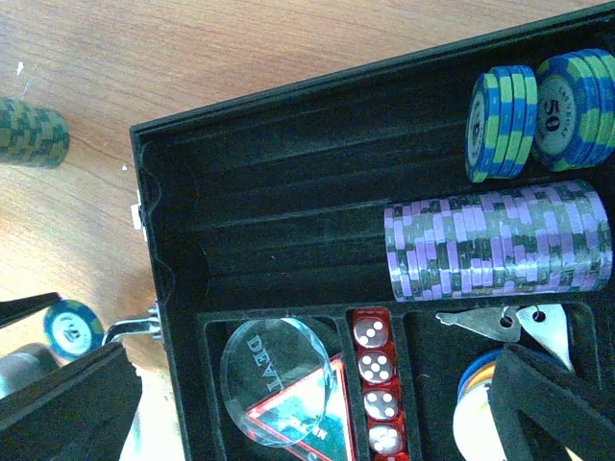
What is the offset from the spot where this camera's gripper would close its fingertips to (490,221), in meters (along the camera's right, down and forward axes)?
(0.063, -0.037, 0.036)

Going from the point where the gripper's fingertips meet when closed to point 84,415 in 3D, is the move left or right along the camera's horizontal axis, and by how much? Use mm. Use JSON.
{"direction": "left", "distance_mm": 45}

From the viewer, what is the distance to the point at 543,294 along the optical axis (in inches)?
5.65

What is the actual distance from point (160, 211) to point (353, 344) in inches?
4.31

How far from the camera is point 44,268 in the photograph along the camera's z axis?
0.837ft

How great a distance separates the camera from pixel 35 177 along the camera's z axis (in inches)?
9.86

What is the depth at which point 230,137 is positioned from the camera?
0.597 ft

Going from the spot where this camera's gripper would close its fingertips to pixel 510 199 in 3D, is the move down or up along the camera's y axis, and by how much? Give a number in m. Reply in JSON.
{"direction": "up", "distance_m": 0.045}

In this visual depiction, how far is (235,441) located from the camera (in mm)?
196

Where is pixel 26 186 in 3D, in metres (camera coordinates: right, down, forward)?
(-0.192, -0.029, 0.254)

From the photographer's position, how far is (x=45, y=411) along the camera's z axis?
6.3 cm

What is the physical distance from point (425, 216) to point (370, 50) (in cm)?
8.9

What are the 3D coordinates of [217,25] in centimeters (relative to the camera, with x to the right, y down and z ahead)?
(-4.8, -10.9, 19.9)

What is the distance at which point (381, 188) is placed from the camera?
17.3cm

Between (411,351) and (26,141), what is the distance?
24.0 centimetres

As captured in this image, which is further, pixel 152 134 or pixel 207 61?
pixel 207 61

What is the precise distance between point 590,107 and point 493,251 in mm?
54

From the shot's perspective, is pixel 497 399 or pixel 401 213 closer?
pixel 497 399

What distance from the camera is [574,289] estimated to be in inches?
5.17

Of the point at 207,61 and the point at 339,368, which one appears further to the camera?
the point at 207,61

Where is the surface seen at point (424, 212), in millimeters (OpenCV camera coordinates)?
(44, -6, 142)

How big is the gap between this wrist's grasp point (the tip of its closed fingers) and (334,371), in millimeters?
87

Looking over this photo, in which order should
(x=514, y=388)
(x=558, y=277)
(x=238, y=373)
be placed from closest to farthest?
(x=514, y=388)
(x=558, y=277)
(x=238, y=373)

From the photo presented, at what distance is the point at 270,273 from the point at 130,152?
115 mm

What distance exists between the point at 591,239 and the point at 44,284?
0.307 m

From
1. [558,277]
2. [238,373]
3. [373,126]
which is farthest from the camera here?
[238,373]

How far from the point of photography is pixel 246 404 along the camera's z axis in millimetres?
187
